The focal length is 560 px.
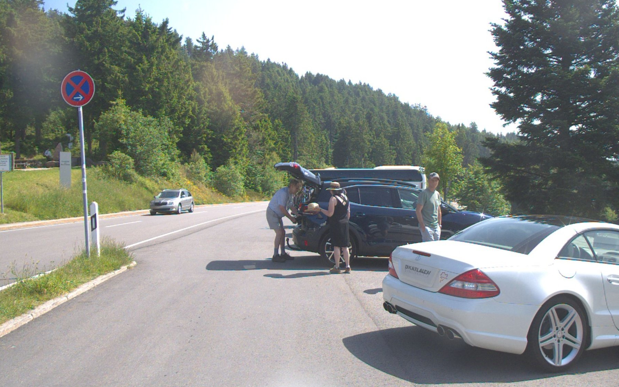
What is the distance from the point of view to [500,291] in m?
4.74

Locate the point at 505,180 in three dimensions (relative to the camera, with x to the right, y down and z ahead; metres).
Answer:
(8.07, -0.52, 22.75)

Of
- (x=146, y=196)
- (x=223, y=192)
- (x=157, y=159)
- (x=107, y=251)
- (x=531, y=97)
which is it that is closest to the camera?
(x=107, y=251)

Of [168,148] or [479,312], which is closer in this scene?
[479,312]

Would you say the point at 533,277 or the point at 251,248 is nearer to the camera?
the point at 533,277

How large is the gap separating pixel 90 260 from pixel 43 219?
22066 mm

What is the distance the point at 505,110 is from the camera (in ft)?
65.4

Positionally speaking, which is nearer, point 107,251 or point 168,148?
point 107,251

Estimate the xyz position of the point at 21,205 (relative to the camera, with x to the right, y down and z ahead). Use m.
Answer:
(-14.79, 0.58, 28.73)

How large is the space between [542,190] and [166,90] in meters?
48.2

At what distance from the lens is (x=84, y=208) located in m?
33.9

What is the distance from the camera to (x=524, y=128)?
63.3ft

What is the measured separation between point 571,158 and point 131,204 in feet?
106

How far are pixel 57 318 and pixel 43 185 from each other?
34.0m

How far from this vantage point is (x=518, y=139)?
743 inches

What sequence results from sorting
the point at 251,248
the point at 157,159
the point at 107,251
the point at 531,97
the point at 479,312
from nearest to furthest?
the point at 479,312 → the point at 107,251 → the point at 251,248 → the point at 531,97 → the point at 157,159

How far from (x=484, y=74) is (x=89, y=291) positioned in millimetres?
17611

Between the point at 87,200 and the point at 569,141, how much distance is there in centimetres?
2791

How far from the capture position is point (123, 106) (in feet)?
174

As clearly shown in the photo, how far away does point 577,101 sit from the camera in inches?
704

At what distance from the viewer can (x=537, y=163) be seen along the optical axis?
19.5 metres

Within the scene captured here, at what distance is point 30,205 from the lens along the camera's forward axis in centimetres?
2882

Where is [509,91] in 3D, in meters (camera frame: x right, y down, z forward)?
(7.31, -3.55, 20.20)
